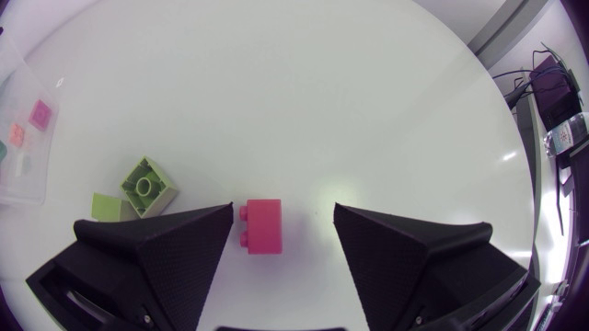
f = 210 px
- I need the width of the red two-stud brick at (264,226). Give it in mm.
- I'd say 20 millimeters.
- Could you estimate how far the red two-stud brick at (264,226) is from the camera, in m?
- About 0.109 meters from the camera.
